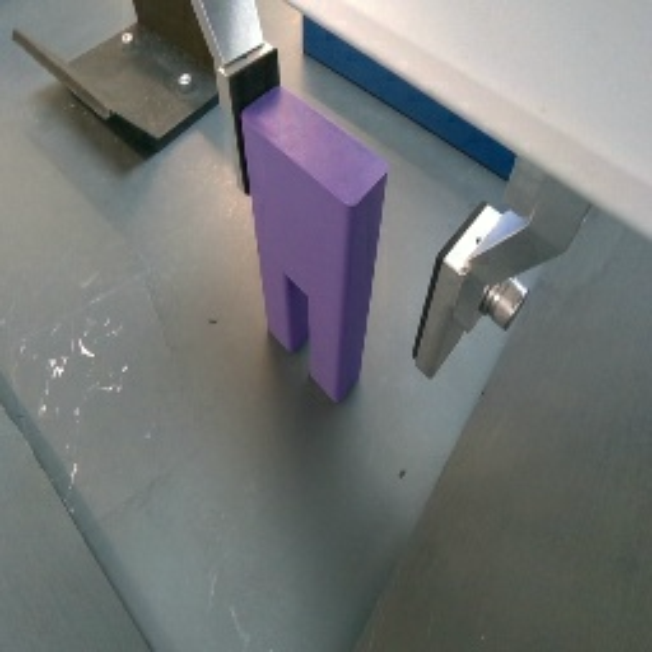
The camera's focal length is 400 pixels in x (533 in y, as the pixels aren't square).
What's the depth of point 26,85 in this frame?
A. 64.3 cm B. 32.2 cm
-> B
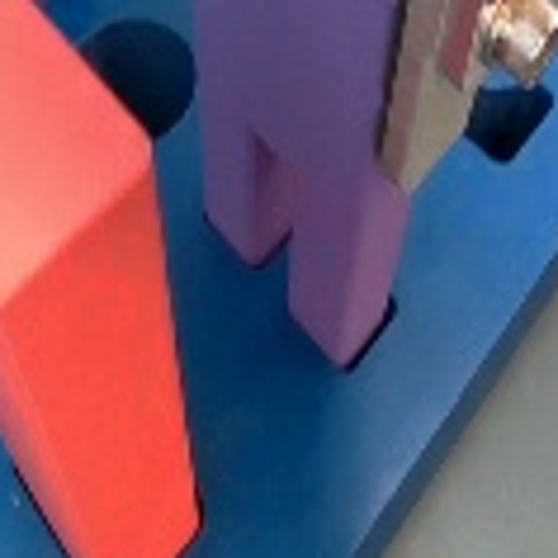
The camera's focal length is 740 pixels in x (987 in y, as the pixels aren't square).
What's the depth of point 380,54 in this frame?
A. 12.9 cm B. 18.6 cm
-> A
